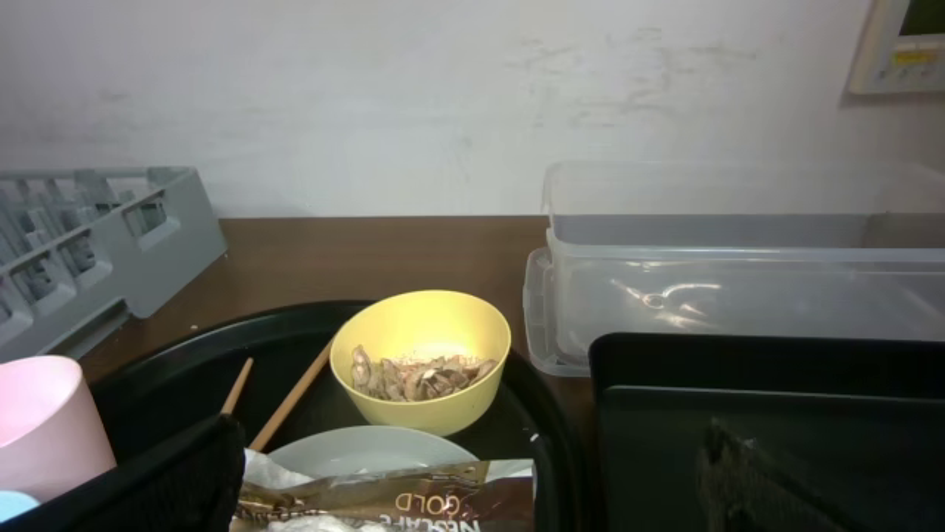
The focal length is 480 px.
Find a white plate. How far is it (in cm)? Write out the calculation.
Location: (343, 451)
Edge pixels: (271, 457), (450, 442)
Apparent size = √((450 - 271)² + (457 - 442)²) = 180 px
Real size ≈ 10.5 cm
Depth = focal length × real size / apparent size = 480 × 10.5 / 180 = 28.0 cm
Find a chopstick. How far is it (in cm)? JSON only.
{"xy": [273, 423], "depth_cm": 32.0}
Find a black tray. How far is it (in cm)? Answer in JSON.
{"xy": [163, 393], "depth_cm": 36.4}
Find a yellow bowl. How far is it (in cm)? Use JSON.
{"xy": [421, 325], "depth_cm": 36.8}
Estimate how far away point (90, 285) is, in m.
0.402
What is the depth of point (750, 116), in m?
0.538
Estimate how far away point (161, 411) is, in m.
0.346
